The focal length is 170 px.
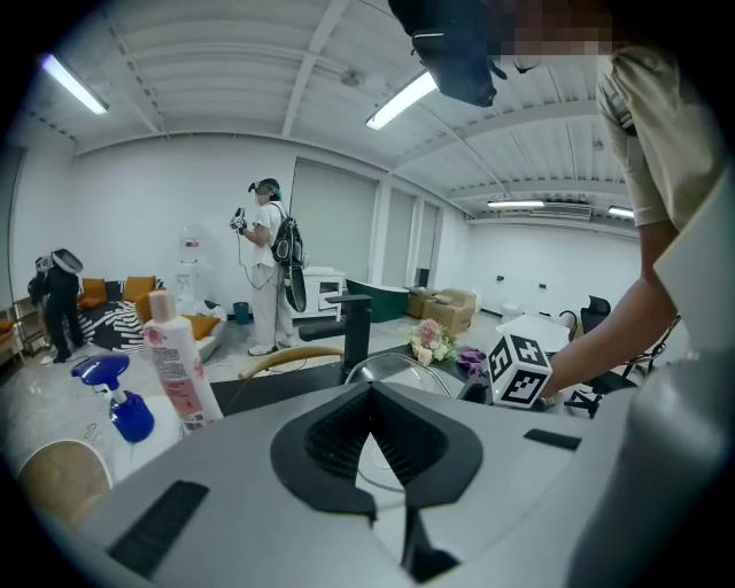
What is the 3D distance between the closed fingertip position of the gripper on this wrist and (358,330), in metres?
0.26

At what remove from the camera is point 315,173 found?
2427 mm

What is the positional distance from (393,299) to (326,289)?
1146 millimetres

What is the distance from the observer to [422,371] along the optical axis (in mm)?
422

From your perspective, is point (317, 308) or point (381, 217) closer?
point (317, 308)

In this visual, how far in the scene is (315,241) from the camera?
271.9 centimetres

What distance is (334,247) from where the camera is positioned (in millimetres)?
2924

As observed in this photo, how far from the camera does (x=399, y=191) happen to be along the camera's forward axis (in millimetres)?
3281

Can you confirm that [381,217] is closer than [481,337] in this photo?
No

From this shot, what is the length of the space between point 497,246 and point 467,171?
7.954 ft

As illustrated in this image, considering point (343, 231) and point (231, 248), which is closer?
point (231, 248)

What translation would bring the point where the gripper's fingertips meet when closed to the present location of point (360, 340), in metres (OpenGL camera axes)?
(-0.022, -0.047, -0.266)

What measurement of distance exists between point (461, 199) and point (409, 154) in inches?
69.13

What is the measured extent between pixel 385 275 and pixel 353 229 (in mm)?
1165

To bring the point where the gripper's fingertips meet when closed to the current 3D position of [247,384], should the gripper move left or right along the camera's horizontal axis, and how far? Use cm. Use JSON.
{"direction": "left", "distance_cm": 25.5}

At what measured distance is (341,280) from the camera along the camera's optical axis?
249.7cm

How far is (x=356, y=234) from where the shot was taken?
10.092 feet

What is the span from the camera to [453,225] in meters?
4.15

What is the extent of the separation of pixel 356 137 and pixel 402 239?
2.15 meters

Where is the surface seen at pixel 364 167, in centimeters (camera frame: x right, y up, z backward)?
(-2.7, 232.6, -271.3)

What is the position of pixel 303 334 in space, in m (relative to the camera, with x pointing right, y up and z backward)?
(-0.116, -0.074, -0.308)

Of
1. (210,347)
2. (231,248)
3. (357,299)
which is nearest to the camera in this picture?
(357,299)

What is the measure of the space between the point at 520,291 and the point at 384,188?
4106 mm

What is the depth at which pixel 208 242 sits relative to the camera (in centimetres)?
181.2

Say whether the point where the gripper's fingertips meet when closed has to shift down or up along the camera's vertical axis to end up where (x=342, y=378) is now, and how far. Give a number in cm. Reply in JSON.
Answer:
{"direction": "down", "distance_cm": 13.6}

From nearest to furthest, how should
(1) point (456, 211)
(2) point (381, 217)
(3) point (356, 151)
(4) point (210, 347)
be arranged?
(4) point (210, 347)
(3) point (356, 151)
(2) point (381, 217)
(1) point (456, 211)

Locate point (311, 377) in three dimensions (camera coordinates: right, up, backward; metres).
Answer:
(-0.122, -0.184, -0.358)
